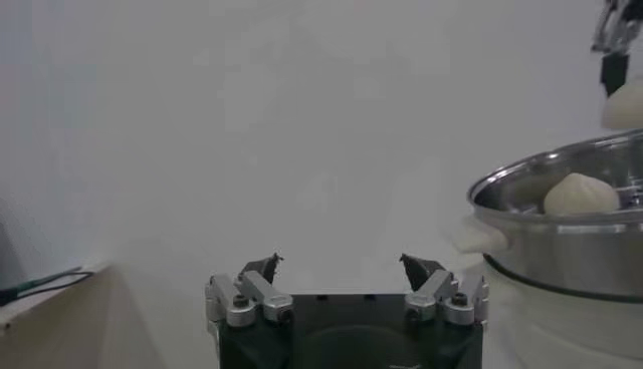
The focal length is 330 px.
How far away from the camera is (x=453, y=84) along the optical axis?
0.621 m

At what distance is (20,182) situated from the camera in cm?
63.3

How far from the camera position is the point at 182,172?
0.642 meters

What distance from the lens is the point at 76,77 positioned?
23.79 inches

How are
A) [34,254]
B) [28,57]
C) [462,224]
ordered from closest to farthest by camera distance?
1. [462,224]
2. [28,57]
3. [34,254]

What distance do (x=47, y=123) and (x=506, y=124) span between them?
0.875 meters

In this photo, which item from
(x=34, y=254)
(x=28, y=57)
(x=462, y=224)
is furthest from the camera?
(x=34, y=254)

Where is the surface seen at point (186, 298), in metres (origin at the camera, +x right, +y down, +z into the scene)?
(-0.287, 0.236, 0.691)

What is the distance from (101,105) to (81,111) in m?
0.040

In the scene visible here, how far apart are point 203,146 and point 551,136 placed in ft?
2.209

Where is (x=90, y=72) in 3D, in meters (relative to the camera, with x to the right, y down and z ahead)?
(-0.429, -0.209, 0.604)

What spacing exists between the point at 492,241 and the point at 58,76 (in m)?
0.756

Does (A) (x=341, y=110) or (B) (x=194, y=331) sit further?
(B) (x=194, y=331)

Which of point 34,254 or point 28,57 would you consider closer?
point 28,57

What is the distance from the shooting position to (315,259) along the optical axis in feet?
2.239

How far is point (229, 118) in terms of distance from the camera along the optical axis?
62.7 cm

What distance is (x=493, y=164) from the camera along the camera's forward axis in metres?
0.655

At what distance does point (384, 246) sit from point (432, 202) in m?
0.132

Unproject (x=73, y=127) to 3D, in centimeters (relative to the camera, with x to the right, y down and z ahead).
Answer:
(-47.2, -11.0, 62.0)

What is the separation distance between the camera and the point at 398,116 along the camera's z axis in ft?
2.076

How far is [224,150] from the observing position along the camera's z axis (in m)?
0.637

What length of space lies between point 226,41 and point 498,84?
51.4 cm
